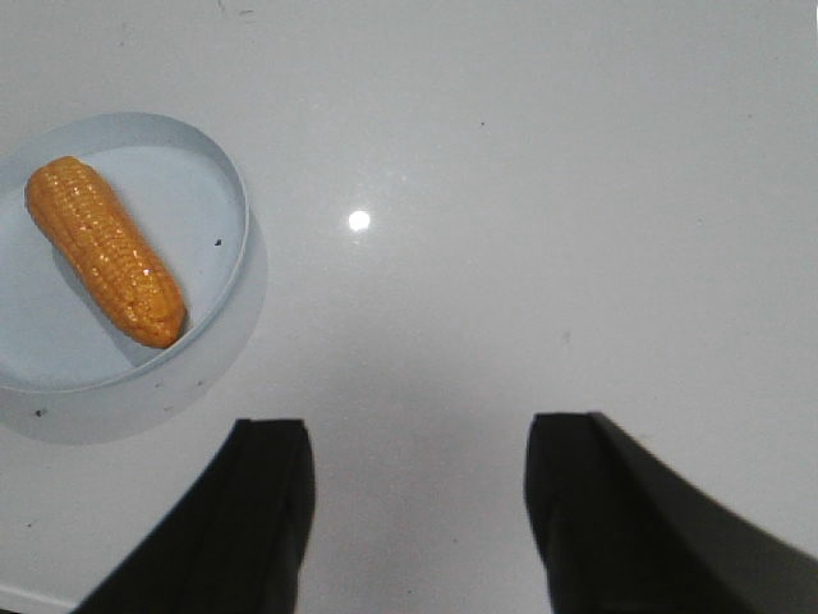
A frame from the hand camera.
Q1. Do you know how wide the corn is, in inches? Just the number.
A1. 1.5

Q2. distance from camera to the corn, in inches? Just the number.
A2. 13.6

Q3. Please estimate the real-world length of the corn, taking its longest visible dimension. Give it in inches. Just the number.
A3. 5.0

